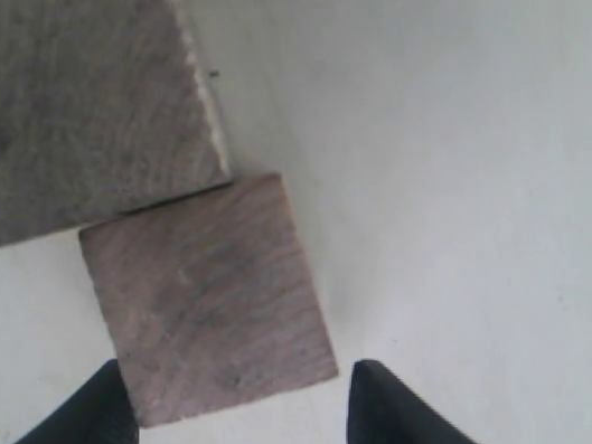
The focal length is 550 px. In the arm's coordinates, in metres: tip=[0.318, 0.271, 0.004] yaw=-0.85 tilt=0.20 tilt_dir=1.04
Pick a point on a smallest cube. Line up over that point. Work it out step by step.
Smallest cube: pixel (209, 302)
Going straight down, the gripper lands at: (251, 360)
Error right in the picture ≈ -0.007 m
Error up in the picture ≈ 0.027 m
Picture right, in the arm's axes = (cos(yaw), sin(yaw)) = (cos(-0.85), sin(-0.85)) = (0.660, -0.751)
Picture up, in the arm's axes = (-sin(yaw), cos(yaw)) = (0.751, 0.660)
Move = error right × picture right + error up × picture up = -0.007 × (0.660, -0.751) + 0.027 × (0.751, 0.660) = (0.016, 0.023) m
New position = tip + move = (0.318, 0.271) + (0.016, 0.023) = (0.334, 0.294) m
Length of the move = √(0.016² + 0.023²) = 0.028 m
Already lined up (within 0.02 m)? 0.028 ≥ 0.02, so no
